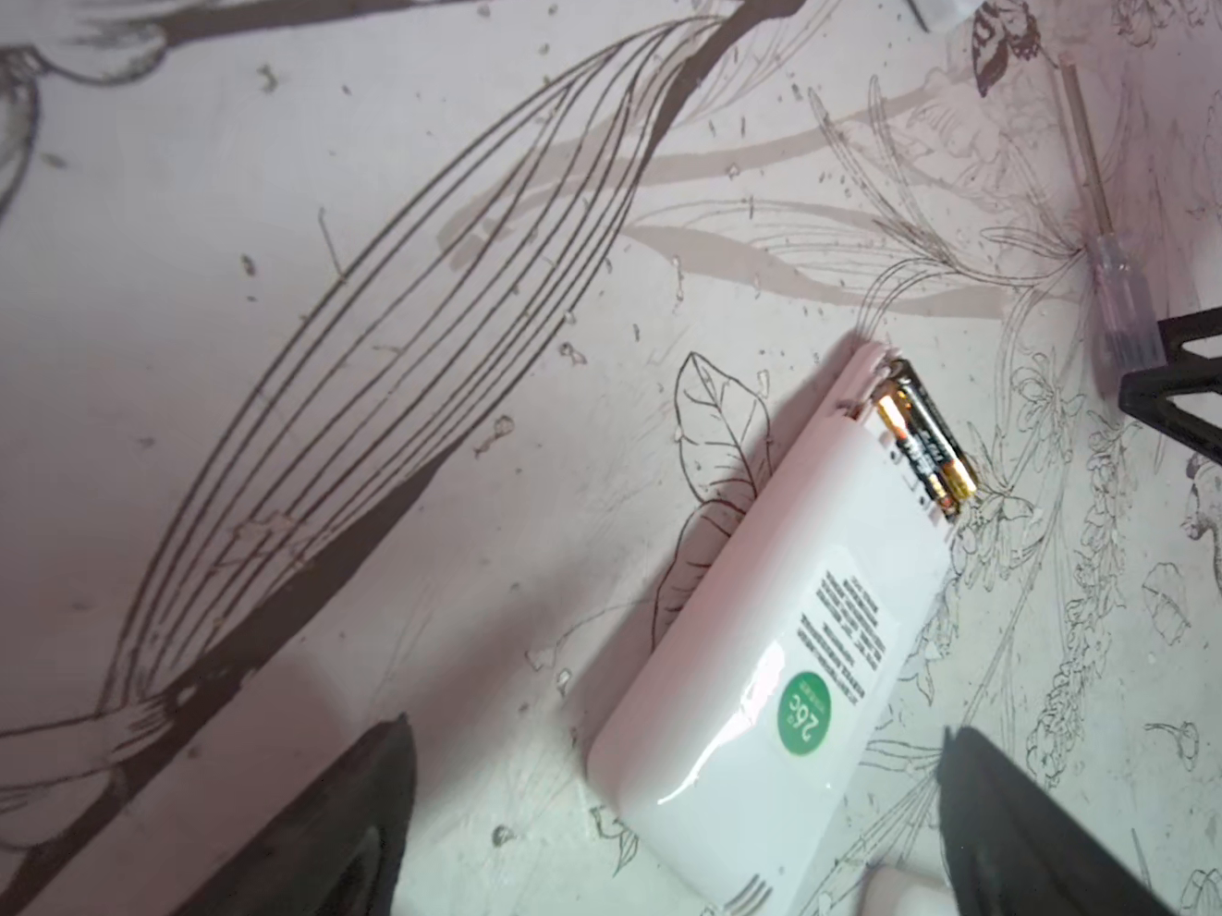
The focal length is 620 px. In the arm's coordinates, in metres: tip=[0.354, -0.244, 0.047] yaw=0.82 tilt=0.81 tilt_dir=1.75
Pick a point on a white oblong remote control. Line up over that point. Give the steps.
White oblong remote control: at (770, 636)
Where the gripper would land: (567, 705)
Gap right in the image: about 0.037 m
Gap up in the image: about 0.011 m
Image right, in the arm's axes = (cos(yaw), sin(yaw)) = (cos(0.82), sin(0.82)) = (0.682, 0.731)
Image up, in the arm's axes = (-sin(yaw), cos(yaw)) = (-0.731, 0.682)
Move = gap right * image right + gap up * image up = 0.037 * (0.682, 0.731) + 0.011 * (-0.731, 0.682) = (0.017, 0.035) m
Goal = tip + move = (0.354, -0.244) + (0.017, 0.035) = (0.371, -0.209) m
Length of the move = sqrt(0.017^2 + 0.035^2) = 0.039 m
Lined up before moving (within 0.02 m)? 0.039 >= 0.02, so no
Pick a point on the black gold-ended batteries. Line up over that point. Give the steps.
Black gold-ended batteries: at (927, 442)
Where the gripper would land: (567, 705)
Gap right in the image: about 0.096 m
Gap up in the image: about 0.053 m
Image right, in the arm's axes = (cos(yaw), sin(yaw)) = (cos(0.82), sin(0.82)) = (0.682, 0.731)
Image up, in the arm's axes = (-sin(yaw), cos(yaw)) = (-0.731, 0.682)
Move = gap right * image right + gap up * image up = 0.096 * (0.682, 0.731) + 0.053 * (-0.731, 0.682) = (0.027, 0.106) m
Goal = tip + move = (0.354, -0.244) + (0.027, 0.106) = (0.381, -0.138) m
Length of the move = sqrt(0.027^2 + 0.106^2) = 0.109 m
Lined up before moving (within 0.02 m)? 0.109 >= 0.02, so no
